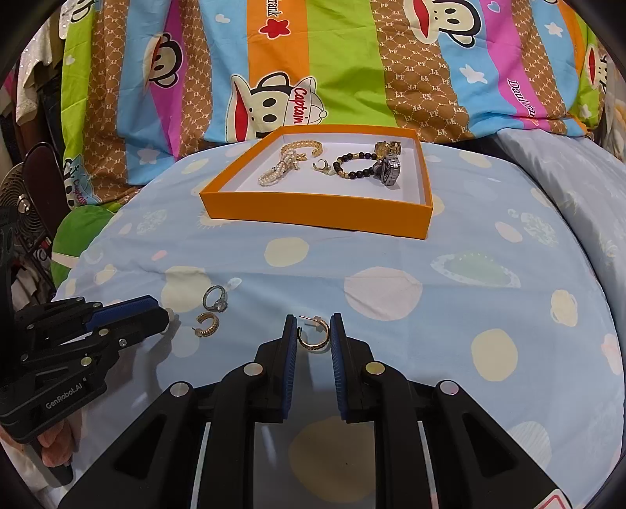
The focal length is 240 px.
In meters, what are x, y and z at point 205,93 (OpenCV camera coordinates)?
(-0.265, -0.416, 0.443)

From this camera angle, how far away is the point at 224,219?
0.742ft

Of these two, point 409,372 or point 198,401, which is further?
point 409,372

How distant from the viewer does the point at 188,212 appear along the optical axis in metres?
0.253

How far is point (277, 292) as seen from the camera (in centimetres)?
15.9

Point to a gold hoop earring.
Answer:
(313, 336)

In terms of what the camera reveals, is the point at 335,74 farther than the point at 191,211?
Yes

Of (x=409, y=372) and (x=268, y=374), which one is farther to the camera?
(x=409, y=372)

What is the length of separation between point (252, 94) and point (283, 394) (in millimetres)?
505

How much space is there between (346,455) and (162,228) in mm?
280

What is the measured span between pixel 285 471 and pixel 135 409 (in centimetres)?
10.8

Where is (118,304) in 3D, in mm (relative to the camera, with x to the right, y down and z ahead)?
(-126, 26, 116)

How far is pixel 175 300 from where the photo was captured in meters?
0.168

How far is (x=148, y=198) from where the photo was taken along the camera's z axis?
31.4 centimetres

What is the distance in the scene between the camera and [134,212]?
293mm

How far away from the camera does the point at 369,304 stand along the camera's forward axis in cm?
14.4

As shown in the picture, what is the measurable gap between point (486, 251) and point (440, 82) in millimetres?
402

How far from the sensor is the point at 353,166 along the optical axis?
270mm
